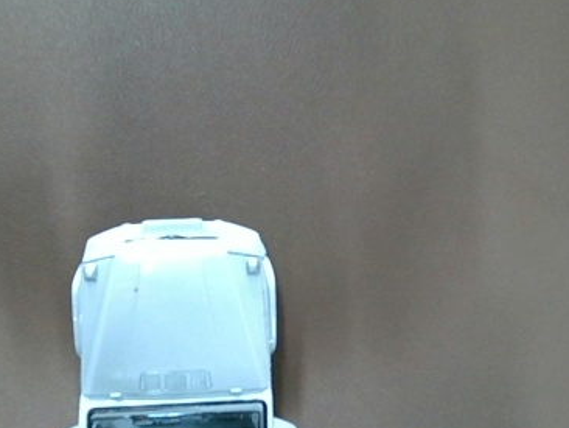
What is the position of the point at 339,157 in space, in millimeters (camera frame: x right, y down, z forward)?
(15, -16, 174)

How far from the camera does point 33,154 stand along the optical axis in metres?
0.163

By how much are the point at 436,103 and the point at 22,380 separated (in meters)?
0.143

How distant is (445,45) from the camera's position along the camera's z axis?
0.575 ft

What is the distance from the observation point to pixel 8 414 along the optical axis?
16.6cm

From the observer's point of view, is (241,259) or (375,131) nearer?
(241,259)

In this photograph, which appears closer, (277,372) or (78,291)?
(78,291)

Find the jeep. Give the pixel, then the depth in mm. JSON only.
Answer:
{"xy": [176, 332], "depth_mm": 146}

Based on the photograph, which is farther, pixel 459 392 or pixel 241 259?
pixel 459 392

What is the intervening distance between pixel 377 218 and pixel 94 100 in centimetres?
8.6

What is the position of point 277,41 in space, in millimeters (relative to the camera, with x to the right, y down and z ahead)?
(-2, -47, 169)

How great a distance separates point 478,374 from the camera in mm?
183

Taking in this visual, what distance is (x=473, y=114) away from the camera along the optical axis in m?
0.177

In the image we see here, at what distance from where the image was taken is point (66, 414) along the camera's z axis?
0.169 meters

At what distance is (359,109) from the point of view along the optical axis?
173mm

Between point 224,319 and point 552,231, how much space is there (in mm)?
100

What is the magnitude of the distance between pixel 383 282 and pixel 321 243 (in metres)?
0.022

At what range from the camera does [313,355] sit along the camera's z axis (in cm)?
17.6
